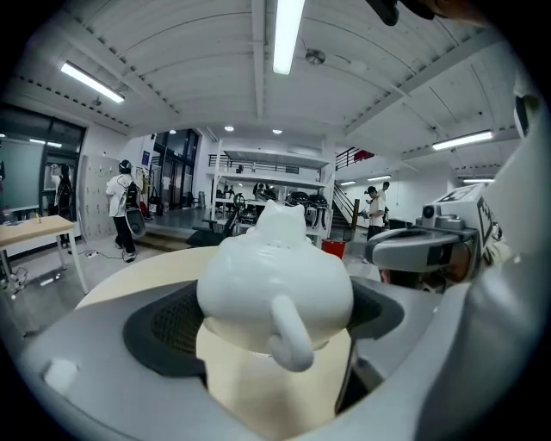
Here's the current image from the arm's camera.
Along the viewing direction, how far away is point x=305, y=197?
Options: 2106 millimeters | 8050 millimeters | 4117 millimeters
2106 millimeters
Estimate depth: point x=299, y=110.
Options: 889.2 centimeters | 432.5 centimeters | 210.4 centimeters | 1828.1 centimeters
210.4 centimeters
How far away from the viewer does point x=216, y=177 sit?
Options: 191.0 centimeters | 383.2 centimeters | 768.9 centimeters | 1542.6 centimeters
191.0 centimeters
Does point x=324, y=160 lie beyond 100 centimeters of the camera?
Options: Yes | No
Yes
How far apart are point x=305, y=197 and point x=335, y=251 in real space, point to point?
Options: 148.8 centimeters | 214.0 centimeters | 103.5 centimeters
103.5 centimeters
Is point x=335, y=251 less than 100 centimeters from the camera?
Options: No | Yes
No
